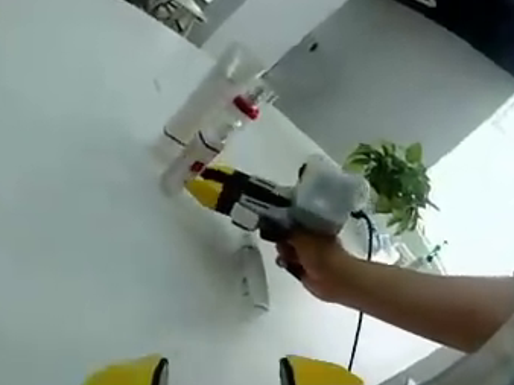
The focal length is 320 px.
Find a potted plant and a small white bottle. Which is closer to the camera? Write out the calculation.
Potted plant: at (396, 172), depth ≈ 101.1 cm
Small white bottle: at (207, 145), depth ≈ 35.8 cm
Depths: 35.8 < 101.1
Answer: small white bottle
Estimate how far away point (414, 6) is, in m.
2.414
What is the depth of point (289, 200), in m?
0.380
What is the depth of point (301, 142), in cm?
129.7
